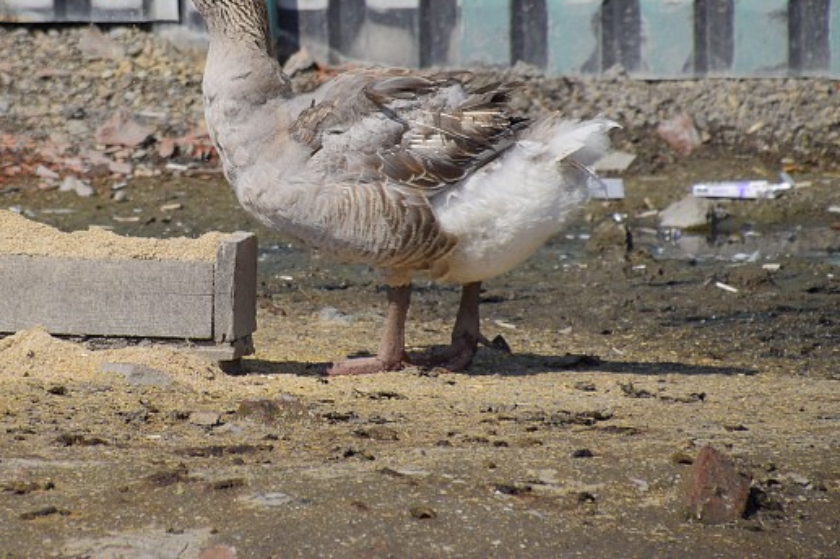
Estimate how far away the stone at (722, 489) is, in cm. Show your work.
Endpoints: (710, 446), (710, 524)
True span ≈ 18.8 cm
Apparent span = 524 − 446 = 78 px
Focal length ≈ 3180 px
Depth = focal length × true span / apparent span = 3180 × 18.8 / 78 = 766.5 cm
